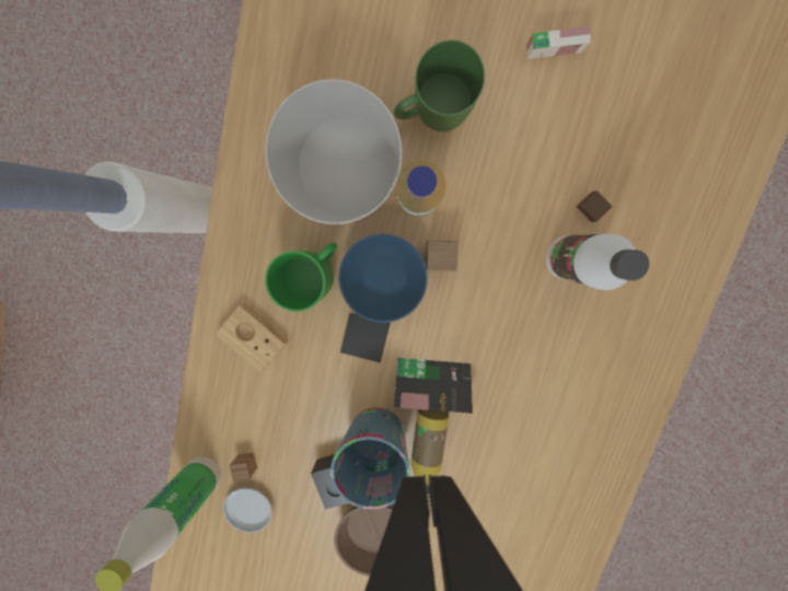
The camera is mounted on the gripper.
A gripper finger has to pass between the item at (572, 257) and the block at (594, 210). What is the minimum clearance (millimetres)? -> roughly 23 mm
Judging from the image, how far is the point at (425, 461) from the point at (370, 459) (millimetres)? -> roughly 91 mm
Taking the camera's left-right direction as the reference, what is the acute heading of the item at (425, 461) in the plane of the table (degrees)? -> roughly 84 deg
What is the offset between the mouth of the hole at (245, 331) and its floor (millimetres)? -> roughly 12 mm
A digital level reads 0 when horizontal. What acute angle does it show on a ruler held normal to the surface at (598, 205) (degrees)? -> roughly 90 deg
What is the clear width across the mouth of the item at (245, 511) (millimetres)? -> roughly 73 mm
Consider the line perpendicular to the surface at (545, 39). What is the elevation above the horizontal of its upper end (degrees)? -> roughly 90 deg
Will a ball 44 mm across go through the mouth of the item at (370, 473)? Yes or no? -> yes
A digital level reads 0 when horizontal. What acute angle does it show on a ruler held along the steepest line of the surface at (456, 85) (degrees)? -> roughly 1 deg
